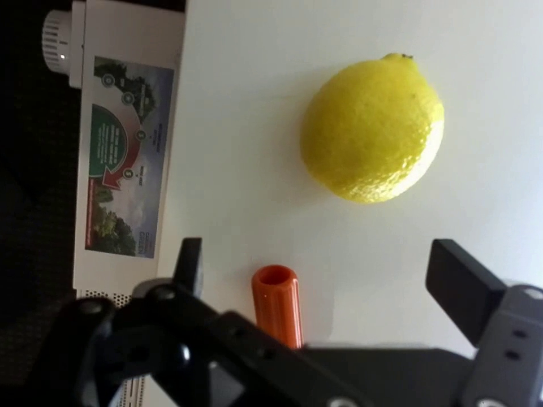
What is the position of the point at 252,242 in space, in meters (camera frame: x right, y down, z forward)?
(-0.012, 0.025, 0.267)

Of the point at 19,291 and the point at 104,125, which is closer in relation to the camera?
the point at 104,125

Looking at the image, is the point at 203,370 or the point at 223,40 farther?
the point at 223,40

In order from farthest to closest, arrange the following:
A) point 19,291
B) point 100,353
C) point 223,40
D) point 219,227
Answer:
1. point 19,291
2. point 219,227
3. point 223,40
4. point 100,353

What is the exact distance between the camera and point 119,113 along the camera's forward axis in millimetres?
399

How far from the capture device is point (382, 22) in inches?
9.22

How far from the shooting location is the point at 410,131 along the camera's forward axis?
19.0 centimetres

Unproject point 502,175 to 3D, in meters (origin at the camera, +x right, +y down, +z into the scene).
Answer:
(0.141, -0.017, 0.267)

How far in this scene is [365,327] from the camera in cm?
29.2

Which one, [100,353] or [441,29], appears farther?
[441,29]

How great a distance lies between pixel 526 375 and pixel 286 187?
0.185m

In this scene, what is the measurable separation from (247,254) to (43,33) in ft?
1.021

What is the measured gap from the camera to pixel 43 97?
93.5cm

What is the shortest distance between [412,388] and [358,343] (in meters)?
0.221

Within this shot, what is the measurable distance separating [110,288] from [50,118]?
671 millimetres

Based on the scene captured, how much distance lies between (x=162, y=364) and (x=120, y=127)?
33.6cm

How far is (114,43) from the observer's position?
14.90 inches

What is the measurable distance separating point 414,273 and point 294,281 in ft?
0.285

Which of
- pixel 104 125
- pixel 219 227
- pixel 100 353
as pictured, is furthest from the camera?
pixel 104 125

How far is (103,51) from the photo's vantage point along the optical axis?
1.247 ft

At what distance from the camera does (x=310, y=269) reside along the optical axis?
0.276 metres

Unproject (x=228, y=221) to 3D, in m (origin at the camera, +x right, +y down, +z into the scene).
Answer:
(-0.028, 0.011, 0.262)

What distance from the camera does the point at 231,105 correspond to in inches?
9.48
